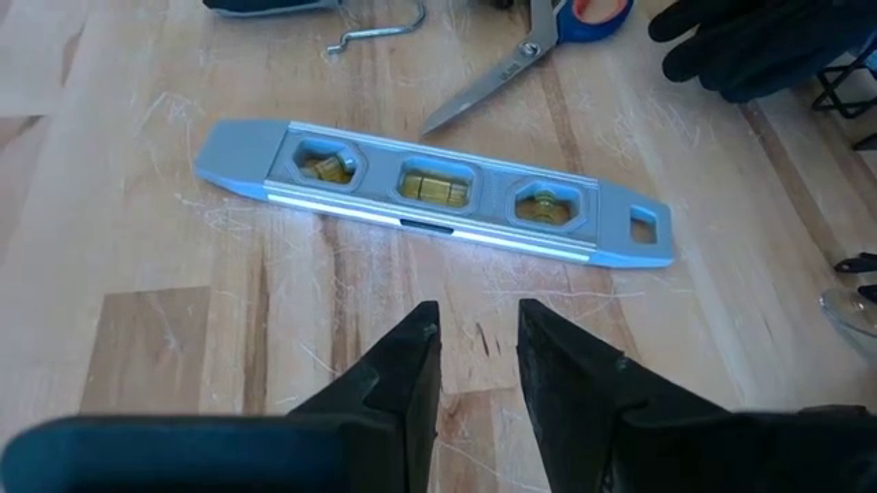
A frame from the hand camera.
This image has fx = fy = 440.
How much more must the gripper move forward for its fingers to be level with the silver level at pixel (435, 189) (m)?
0.112m

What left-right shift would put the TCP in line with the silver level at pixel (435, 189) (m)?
0.012m to the left

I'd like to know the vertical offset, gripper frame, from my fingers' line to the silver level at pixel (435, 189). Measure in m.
0.005m up

